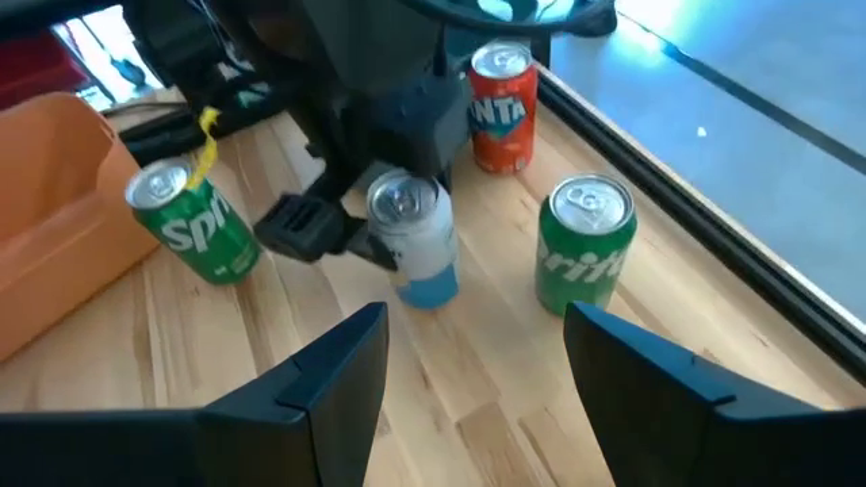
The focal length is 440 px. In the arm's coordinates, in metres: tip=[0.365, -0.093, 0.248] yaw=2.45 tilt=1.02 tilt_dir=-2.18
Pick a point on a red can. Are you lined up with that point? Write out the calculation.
Red can: pixel (504, 110)
Spot straight below the gripper: below the image
Error right in the image ≈ 0.025 m
Error up in the image ≈ 0.292 m
Image right, in the arm's axes = (cos(yaw), sin(yaw)) = (cos(2.45), sin(2.45)) = (-0.770, 0.638)
Image up, in the arm's axes = (-sin(yaw), cos(yaw)) = (-0.638, -0.770)
Move = error right × image right + error up × image up = 0.025 × (-0.770, 0.638) + 0.292 × (-0.638, -0.770) = (-0.206, -0.209) m
Goal = tip + move = (0.365, -0.093) + (-0.206, -0.209) = (0.159, -0.302) m
Distance to move = √((-0.206)² + (-0.209)²) = 0.293 m
Lined up (within 0.02 m)? 0.293 ≥ 0.02, so no
